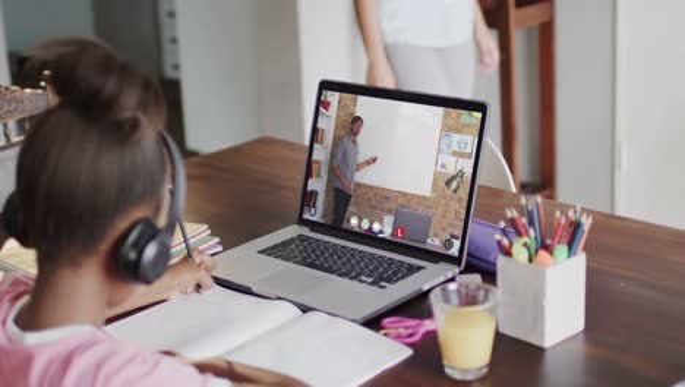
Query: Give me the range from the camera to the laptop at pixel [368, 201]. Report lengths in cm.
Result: Roughly 251.8 cm.
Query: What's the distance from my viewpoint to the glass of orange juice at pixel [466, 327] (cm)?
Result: Roughly 210.2 cm.
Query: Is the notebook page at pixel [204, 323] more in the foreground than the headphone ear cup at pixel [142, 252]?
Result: No.
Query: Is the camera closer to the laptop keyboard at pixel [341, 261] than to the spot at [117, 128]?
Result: No.
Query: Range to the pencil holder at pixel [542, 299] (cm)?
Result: Roughly 216.6 cm.
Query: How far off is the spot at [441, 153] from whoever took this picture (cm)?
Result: Roughly 243.1 cm.
